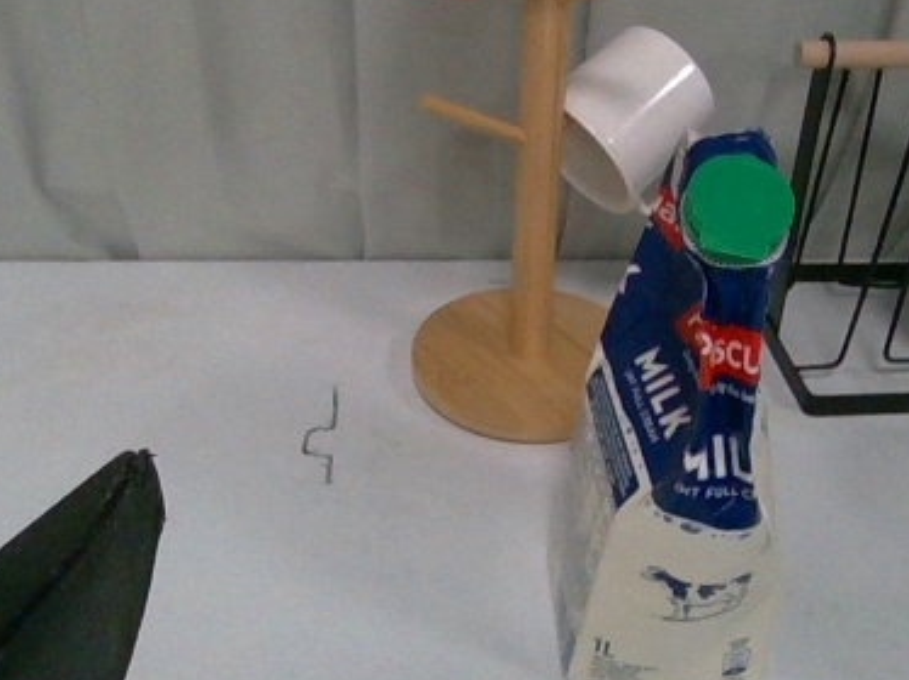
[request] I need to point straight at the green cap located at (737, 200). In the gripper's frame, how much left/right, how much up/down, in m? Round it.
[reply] Shift 0.07 m right and 0.05 m down.
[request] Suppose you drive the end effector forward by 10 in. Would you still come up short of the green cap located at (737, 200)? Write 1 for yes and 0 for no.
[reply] 0
